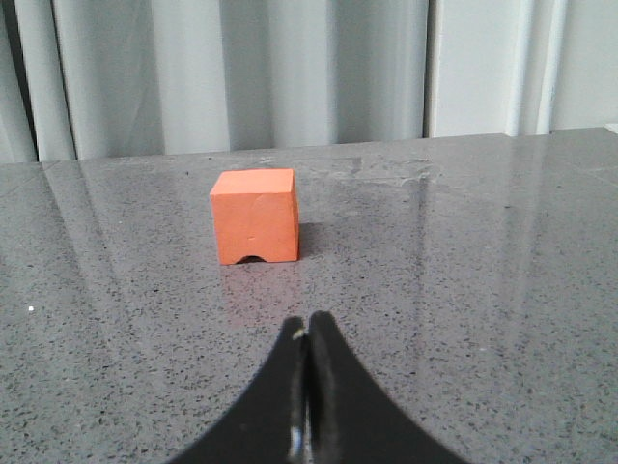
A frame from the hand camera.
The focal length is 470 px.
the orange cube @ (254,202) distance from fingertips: 24.6 centimeters
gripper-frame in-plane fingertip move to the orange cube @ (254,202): 4.3 centimeters to the left; 4.1 centimeters down
